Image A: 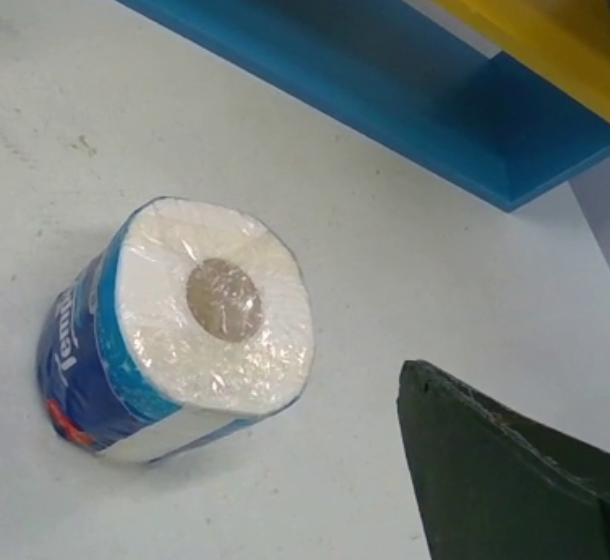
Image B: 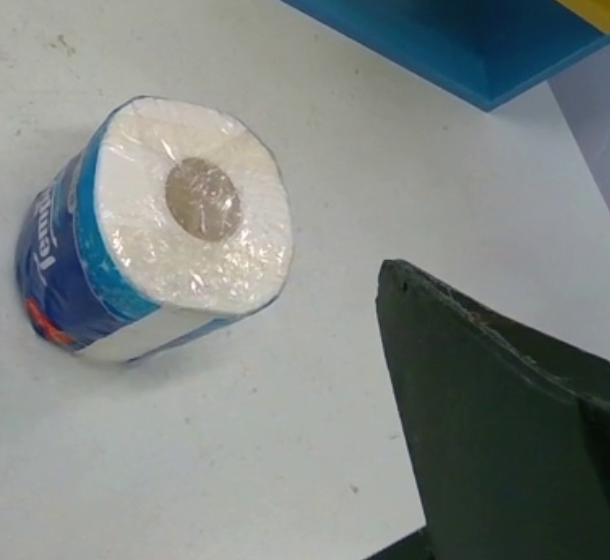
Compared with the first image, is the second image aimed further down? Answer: yes
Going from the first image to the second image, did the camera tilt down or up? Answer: down
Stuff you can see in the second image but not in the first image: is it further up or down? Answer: down
